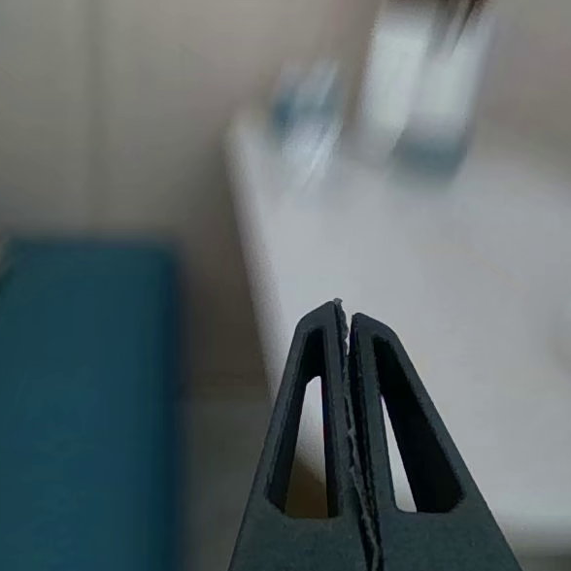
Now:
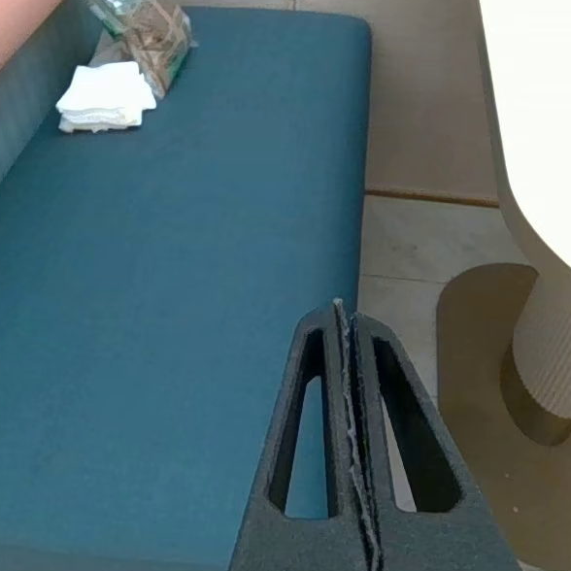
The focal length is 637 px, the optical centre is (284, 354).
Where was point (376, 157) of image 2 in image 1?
[190, 354]
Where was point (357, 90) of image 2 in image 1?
[164, 303]
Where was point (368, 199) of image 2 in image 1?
[187, 392]
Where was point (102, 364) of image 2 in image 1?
out of view
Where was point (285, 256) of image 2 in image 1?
[105, 468]
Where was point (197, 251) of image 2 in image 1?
[13, 473]
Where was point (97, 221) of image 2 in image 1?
out of view
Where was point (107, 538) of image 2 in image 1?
out of view
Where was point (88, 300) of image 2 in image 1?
out of view
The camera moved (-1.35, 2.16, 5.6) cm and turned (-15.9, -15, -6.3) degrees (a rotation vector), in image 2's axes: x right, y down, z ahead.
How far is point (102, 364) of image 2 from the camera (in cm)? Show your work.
Match in image 1: out of view, so can't triangulate
Depth: about 67.1 cm
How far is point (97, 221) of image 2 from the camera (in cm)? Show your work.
Match in image 1: out of view, so can't triangulate
Depth: about 82.8 cm
